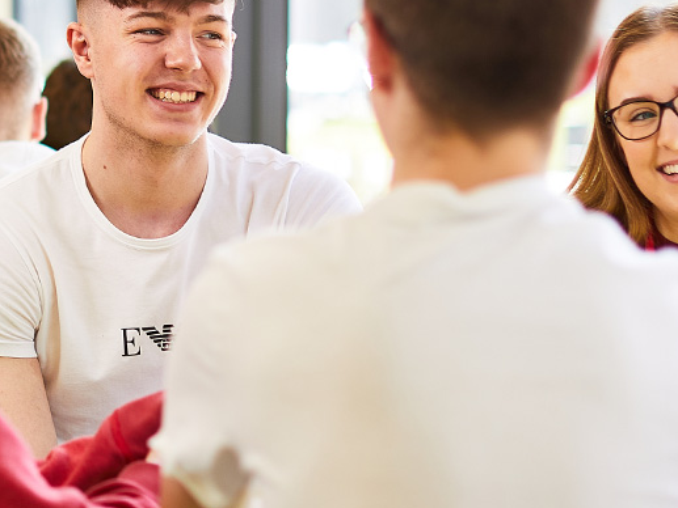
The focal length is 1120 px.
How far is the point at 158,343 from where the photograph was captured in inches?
67.0

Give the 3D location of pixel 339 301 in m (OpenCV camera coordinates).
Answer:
(0.00, 0.03, 0.78)

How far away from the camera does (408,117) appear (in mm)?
839

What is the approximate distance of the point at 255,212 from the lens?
6.02ft

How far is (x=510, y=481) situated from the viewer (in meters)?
0.79

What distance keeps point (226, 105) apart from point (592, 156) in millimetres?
1956

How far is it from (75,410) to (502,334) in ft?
3.49

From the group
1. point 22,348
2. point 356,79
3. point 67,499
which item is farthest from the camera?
point 356,79

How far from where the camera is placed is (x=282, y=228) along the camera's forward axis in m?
1.85

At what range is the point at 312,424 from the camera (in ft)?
2.60

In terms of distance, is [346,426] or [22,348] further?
[22,348]

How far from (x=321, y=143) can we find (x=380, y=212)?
9.98 feet

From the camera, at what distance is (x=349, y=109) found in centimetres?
377

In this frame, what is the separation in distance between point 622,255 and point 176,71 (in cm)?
114

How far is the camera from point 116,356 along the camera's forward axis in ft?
5.50

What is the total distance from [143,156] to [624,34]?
0.79 metres

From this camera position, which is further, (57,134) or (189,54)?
(57,134)

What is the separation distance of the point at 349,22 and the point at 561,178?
1476 millimetres

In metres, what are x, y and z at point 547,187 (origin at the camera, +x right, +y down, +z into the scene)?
(0.15, -0.05, 0.84)

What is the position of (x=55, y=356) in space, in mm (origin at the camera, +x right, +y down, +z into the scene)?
(-431, 158, 1686)

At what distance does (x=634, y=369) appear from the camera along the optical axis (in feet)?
2.67

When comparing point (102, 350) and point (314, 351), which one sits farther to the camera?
point (102, 350)

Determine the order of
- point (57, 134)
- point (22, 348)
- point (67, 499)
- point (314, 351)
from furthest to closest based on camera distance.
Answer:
point (57, 134) > point (22, 348) > point (67, 499) > point (314, 351)
